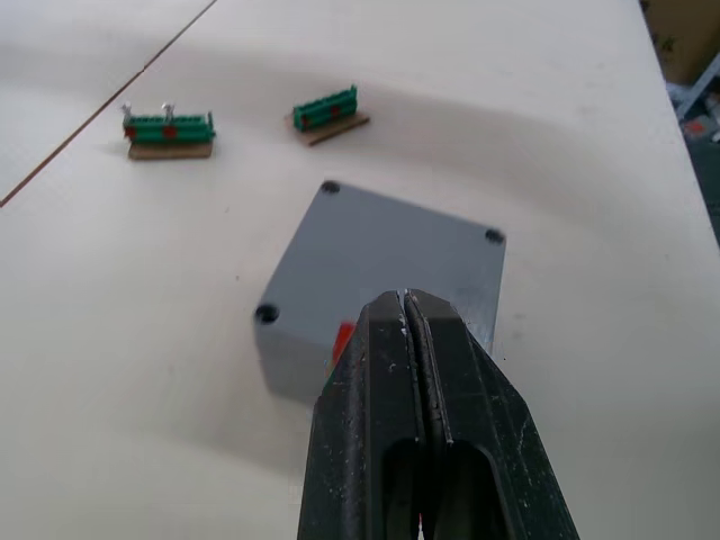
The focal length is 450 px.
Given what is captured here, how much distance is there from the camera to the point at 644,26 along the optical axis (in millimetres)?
437

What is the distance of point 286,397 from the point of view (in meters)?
0.175

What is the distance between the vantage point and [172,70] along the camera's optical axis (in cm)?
31.6

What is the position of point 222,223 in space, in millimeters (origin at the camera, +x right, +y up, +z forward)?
(-75, 24, 236)

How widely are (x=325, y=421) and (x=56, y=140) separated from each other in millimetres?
286

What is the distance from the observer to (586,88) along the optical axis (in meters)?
0.354

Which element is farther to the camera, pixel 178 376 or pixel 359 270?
pixel 178 376

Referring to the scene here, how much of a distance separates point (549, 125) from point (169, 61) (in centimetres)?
28.2

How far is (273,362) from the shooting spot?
0.503 ft

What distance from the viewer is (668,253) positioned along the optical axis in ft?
0.820

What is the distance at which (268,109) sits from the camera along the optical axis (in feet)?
0.973

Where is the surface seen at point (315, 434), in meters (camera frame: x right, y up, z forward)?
(-0.007, -0.024, 0.064)

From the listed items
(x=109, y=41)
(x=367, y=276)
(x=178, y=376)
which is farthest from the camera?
(x=109, y=41)

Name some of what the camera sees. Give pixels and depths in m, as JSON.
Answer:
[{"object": "lid", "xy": [388, 253], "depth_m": 0.157}]

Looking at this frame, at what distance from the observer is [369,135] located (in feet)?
0.949

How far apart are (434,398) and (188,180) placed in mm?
230

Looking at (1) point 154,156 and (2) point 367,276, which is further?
(1) point 154,156

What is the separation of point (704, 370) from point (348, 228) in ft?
0.600
